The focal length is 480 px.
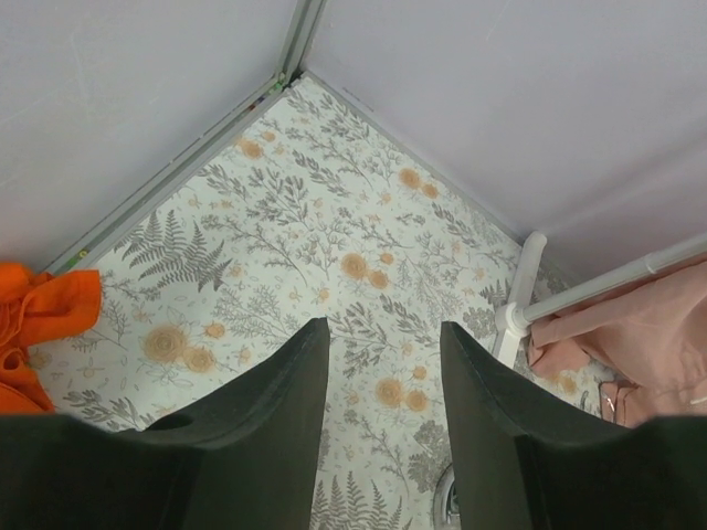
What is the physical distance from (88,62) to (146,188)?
227mm

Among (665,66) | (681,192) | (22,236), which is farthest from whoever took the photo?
(681,192)

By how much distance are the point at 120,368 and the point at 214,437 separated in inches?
20.62

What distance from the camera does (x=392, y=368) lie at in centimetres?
64.1

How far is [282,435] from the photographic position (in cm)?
8.5

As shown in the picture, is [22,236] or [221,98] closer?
[22,236]

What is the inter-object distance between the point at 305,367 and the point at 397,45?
693mm

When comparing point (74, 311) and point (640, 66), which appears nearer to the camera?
point (74, 311)

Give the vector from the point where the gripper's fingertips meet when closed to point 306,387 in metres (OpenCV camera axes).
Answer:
(-0.021, 0.007, -0.042)

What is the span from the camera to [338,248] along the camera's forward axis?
0.686 m

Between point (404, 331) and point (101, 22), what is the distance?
48.3 cm

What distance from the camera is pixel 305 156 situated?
73.3cm

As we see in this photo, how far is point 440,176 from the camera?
820 mm

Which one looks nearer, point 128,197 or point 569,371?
point 128,197

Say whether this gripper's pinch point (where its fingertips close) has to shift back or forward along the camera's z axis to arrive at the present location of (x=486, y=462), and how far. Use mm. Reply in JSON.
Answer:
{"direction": "back", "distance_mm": 72}

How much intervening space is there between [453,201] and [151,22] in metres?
0.519

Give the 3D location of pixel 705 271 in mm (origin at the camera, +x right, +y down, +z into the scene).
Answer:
(380, 7, 478)

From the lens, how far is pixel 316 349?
122mm

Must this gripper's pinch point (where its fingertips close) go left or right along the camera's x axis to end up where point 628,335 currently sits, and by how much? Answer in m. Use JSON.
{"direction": "right", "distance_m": 0.337}

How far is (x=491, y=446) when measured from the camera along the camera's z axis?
7.4 centimetres

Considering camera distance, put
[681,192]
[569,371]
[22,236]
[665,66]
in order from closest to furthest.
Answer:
[22,236] < [665,66] < [681,192] < [569,371]

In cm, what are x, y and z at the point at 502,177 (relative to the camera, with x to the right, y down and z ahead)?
(25.0, -14.6, 77.6)

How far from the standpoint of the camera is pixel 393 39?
0.697 metres

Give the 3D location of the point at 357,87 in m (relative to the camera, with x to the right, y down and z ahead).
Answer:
(0.009, -0.295, 0.796)

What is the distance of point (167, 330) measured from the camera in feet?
1.840

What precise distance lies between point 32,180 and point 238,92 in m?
0.339

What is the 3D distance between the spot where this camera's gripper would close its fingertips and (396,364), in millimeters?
512
